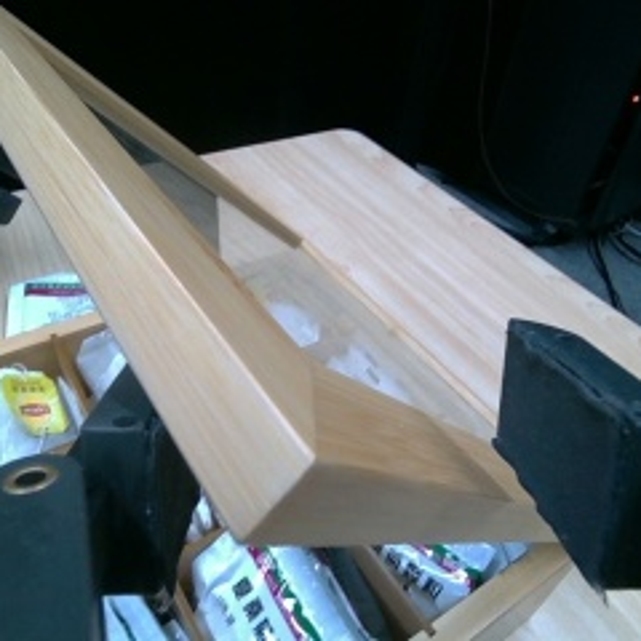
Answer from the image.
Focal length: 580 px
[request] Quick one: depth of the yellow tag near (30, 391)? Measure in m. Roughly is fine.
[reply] 0.27 m
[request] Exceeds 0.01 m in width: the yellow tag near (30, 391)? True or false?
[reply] true
